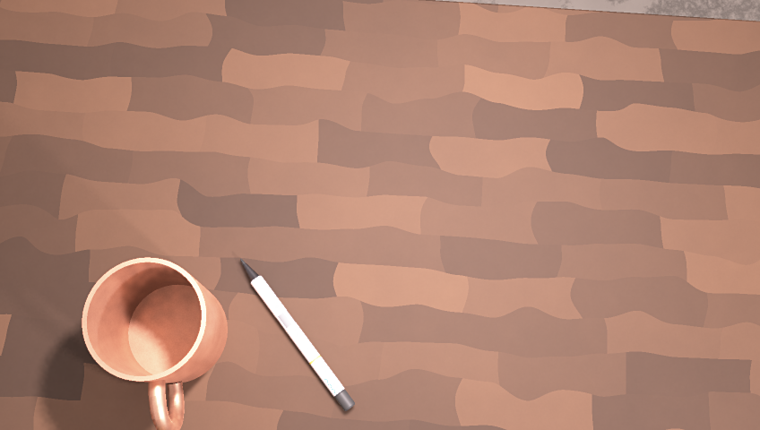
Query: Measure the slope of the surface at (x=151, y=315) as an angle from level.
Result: approx. 0 deg
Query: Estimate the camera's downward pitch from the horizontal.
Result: approx. 77 deg
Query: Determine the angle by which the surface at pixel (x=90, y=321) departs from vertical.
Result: approx. 2 deg
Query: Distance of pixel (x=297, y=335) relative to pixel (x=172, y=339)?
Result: approx. 9 cm
